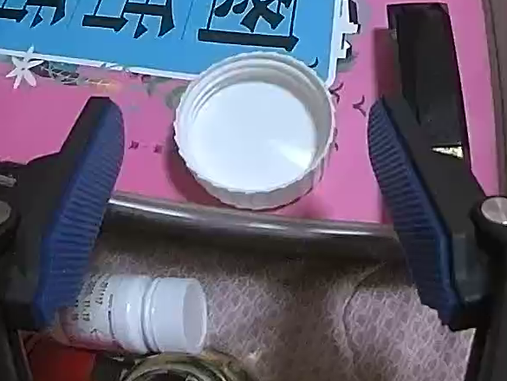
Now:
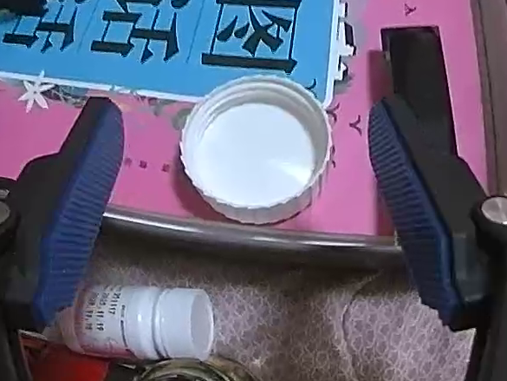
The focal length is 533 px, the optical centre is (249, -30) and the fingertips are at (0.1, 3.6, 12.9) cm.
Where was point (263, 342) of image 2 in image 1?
[259, 335]
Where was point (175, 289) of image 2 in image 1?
[167, 278]
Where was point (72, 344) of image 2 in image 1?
[58, 335]
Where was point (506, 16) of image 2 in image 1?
out of view
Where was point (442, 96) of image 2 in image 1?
[451, 74]
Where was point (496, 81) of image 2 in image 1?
[505, 62]
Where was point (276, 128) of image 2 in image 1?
[275, 108]
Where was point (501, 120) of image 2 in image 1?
out of view
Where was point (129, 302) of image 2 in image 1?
[118, 291]
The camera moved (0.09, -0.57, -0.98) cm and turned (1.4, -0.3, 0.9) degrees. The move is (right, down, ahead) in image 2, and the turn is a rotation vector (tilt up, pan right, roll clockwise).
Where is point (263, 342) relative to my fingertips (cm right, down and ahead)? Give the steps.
Match in image 1: (259, 335)
Lens distortion: too large to triangulate
Estimated depth ≈ 14.5 cm
Right of the camera ≈ 0.4 cm
Down from the camera ≈ 12.3 cm
From the fingertips = (right, down, depth) - fingertips = (0.4, 12.3, 14.5) - (0.1, 3.6, 12.9) = (0.3, 8.7, 1.6) cm
Between the fingers? no
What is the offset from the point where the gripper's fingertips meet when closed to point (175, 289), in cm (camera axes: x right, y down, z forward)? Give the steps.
Match in image 1: (167, 278)
Lens distortion: too large to triangulate
Estimated depth ≈ 14.7 cm
Right of the camera ≈ -2.4 cm
Down from the camera ≈ 10.2 cm
From the fingertips = (right, down, depth) - fingertips = (-2.4, 10.2, 14.7) - (0.1, 3.6, 12.9) = (-2.5, 6.6, 1.8) cm
Between the fingers? no
